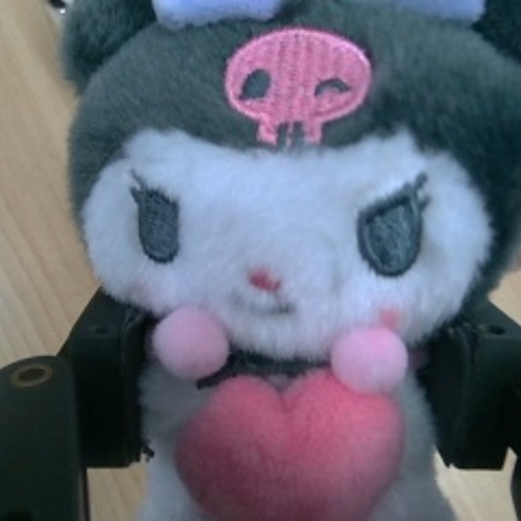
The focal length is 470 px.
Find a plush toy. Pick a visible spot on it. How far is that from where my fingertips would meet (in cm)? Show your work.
Where the fingertips would meet: pixel (270, 296), depth ≈ 11.2 cm
Plush toy: pixel (309, 142), depth ≈ 6.7 cm
Forward = object depth - fingertip depth = 6.7 - 11.2 = -4.5 cm
Right of the fingertips ≈ 0.2 cm
Down from the fingertips ≈ -2.5 cm
Straight-line distance = √(forward² + right² + down²) = √((-4.5)² + 0.2² + (-2.5)²) = 5.2 cm
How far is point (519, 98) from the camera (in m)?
0.06
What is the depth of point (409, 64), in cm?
6.4
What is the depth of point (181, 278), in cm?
7.4
